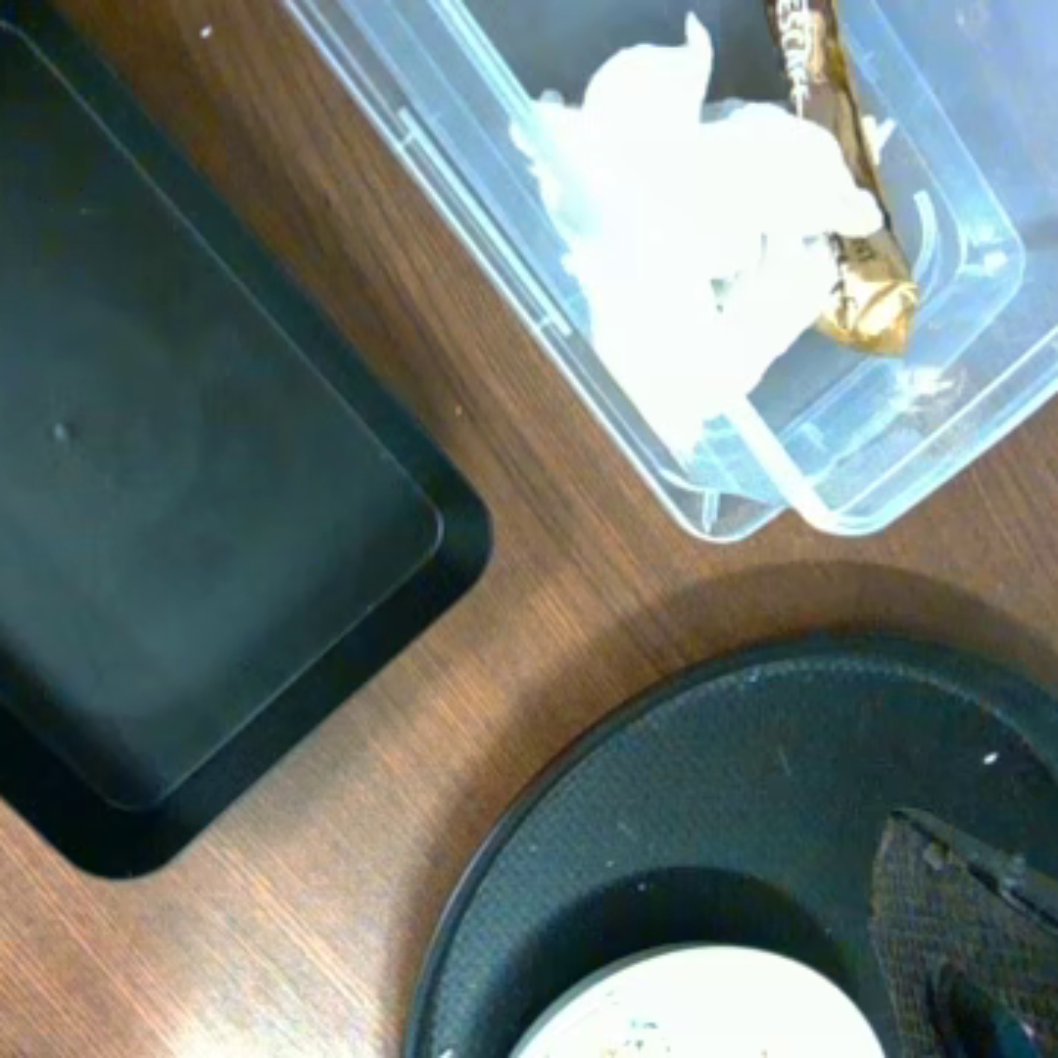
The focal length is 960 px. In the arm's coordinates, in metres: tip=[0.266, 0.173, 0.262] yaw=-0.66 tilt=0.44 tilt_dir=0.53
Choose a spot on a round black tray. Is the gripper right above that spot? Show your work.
Round black tray: at (692, 833)
Where the gripper would land: (290, 581)
Error right in the image ≈ 0.167 m
Error up in the image ≈ -0.107 m
Image right, in the arm's axes = (cos(yaw), sin(yaw)) = (cos(-0.66), sin(-0.66)) = (0.790, -0.613)
Image up, in the arm's axes = (-sin(yaw), cos(yaw)) = (0.613, 0.790)
Move = error right · image right + error up · image up = 0.167 · (0.790, -0.613) + (-0.107) · (0.613, 0.790) = (0.066, -0.187) m
Target = tip + move = (0.266, 0.173) + (0.066, -0.187) = (0.332, -0.014) m
Length of the move = √(0.066² + (-0.187)²) = 0.198 m
Lined up (within 0.02 m)? 0.198 ≥ 0.02, so no
